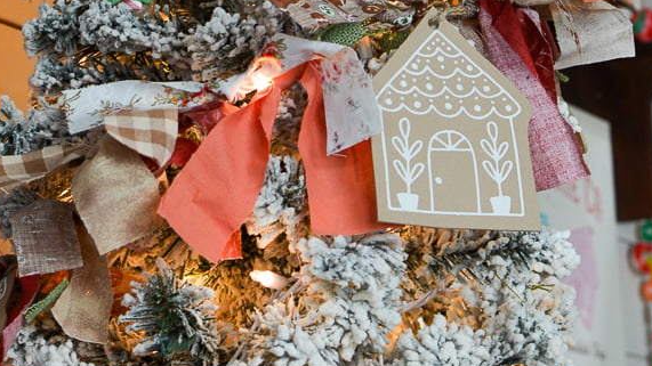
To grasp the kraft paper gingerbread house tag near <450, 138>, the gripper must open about 0.109 metres.
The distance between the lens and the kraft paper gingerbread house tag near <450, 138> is 1.110 metres.
